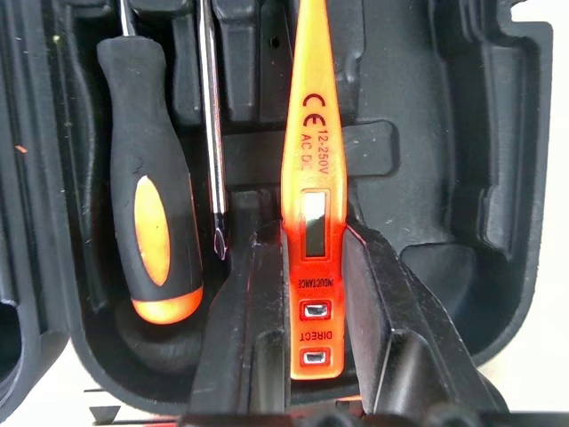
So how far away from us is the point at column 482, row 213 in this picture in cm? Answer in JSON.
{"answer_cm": 11.5}

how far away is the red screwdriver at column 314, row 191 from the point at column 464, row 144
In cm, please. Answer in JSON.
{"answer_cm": 6.3}

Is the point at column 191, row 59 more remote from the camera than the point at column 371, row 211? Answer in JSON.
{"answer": false}

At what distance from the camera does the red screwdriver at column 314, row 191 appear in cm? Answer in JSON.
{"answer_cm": 9.4}

